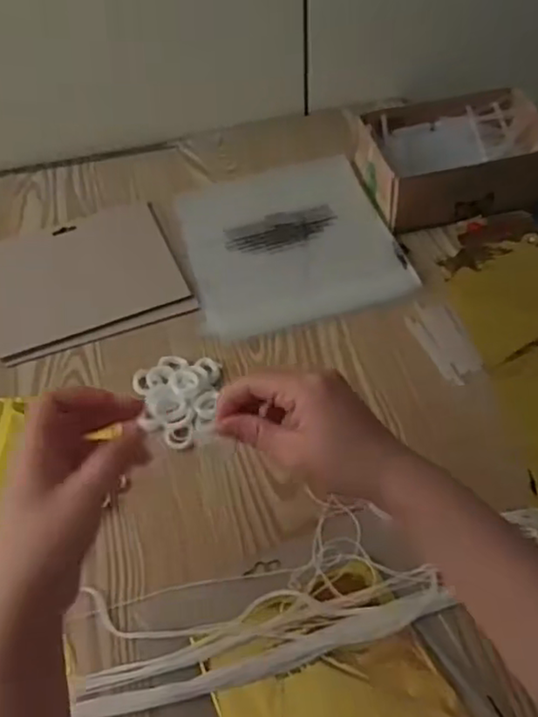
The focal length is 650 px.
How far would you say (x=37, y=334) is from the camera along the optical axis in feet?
2.05

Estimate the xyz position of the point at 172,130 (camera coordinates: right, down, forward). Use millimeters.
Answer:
(-115, -269, 766)

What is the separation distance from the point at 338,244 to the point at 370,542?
1.070ft

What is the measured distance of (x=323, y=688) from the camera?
41.9 centimetres

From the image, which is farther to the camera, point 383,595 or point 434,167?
point 434,167

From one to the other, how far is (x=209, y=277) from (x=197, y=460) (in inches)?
8.36

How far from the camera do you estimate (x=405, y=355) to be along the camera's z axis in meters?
0.60

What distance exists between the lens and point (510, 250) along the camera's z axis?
2.199 feet

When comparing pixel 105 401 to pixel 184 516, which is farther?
pixel 184 516

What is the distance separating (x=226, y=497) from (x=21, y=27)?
1.740 feet

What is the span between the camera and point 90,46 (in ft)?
2.27

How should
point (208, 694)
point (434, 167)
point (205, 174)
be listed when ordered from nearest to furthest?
point (208, 694)
point (434, 167)
point (205, 174)

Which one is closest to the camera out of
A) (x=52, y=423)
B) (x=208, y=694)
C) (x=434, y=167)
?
(x=52, y=423)

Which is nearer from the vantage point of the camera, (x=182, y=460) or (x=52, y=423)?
(x=52, y=423)

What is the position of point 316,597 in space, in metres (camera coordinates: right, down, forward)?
(0.033, 0.168, 0.458)

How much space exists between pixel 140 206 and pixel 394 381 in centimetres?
36.6

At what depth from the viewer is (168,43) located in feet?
2.32

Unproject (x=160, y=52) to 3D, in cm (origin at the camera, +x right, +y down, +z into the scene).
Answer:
(-12.0, -33.5, 71.1)

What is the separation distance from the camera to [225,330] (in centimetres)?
62.3

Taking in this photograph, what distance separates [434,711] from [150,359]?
14.16 inches

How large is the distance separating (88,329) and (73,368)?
5.0 cm

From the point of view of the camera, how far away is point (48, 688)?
1.020 ft

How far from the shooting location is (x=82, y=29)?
0.68 metres
